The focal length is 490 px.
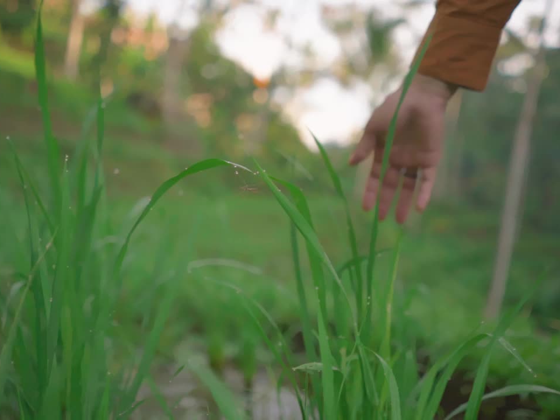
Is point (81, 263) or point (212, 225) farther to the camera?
point (212, 225)

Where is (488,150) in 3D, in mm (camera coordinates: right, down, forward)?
(6340, -1817, 14572)

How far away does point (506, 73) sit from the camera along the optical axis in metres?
11.0

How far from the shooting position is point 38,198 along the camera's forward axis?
25.1 inches

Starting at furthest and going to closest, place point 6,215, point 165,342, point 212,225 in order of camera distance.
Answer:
1. point 212,225
2. point 165,342
3. point 6,215

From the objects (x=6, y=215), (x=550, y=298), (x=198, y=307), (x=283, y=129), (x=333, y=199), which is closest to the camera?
(x=6, y=215)

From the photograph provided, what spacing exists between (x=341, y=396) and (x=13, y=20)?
16894mm

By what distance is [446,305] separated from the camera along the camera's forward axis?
430cm

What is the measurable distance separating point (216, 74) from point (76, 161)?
1982cm

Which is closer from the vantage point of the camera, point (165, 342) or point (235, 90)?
point (165, 342)

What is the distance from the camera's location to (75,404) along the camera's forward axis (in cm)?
63

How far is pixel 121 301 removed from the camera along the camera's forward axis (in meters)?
1.88

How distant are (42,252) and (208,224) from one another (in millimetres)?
2502

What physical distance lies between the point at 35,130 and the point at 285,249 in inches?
262

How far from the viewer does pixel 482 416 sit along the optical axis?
0.96 meters

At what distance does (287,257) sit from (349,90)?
13550 millimetres

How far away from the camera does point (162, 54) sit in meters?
16.5

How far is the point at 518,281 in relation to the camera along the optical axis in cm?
839

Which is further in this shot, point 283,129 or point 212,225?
point 283,129

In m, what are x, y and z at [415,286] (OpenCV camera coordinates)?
(0.27, 0.15, 0.96)

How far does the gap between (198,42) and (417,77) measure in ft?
64.1

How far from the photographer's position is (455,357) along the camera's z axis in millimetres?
647

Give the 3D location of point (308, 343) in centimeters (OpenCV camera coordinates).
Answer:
(5, 21, 76)
